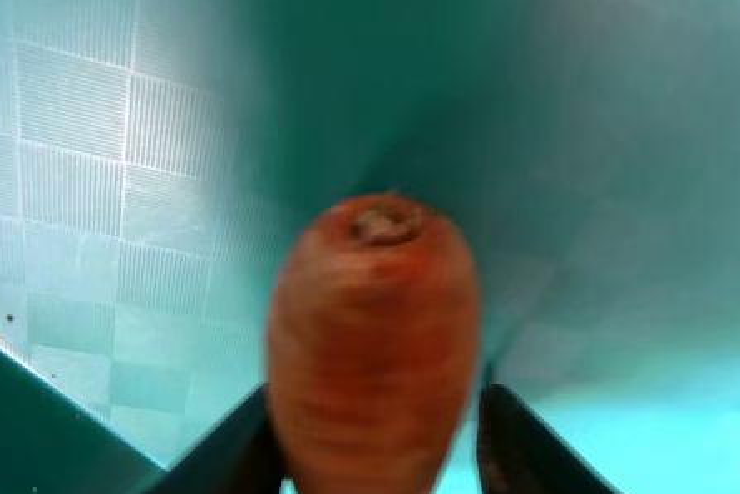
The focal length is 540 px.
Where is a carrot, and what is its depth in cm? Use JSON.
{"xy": [374, 308], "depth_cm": 6.3}
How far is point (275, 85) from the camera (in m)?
0.065
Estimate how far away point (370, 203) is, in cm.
7.1
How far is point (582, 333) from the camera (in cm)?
9.2
